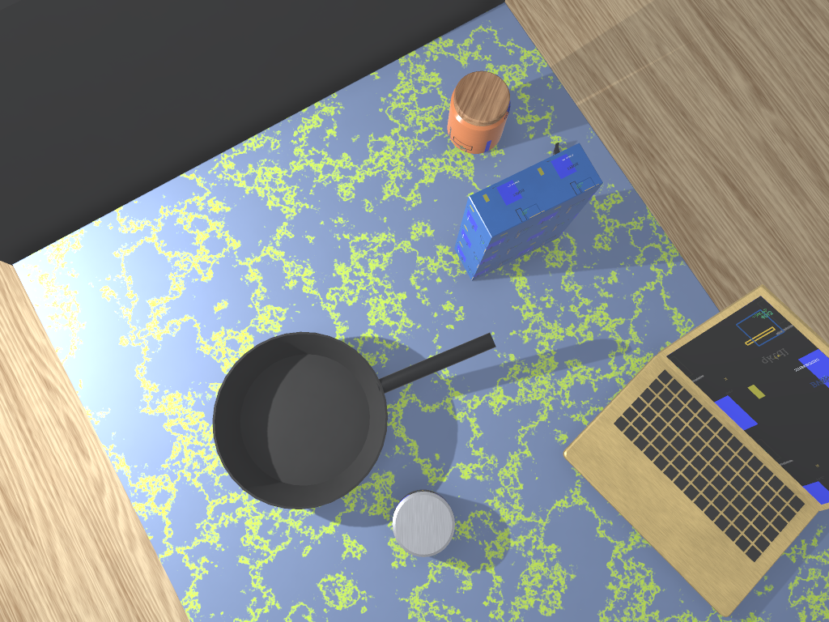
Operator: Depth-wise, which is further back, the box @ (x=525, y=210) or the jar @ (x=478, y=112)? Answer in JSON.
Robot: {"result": "jar"}
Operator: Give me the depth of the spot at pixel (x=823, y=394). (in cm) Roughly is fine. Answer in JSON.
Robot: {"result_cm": 77}
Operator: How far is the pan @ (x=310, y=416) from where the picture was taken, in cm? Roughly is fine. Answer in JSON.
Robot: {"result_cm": 88}
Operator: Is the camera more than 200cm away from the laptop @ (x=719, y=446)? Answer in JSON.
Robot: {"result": false}
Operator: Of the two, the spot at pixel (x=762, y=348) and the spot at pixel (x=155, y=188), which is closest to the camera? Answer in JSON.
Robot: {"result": "spot at pixel (x=762, y=348)"}
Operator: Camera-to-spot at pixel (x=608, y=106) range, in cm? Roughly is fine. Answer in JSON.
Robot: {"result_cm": 165}
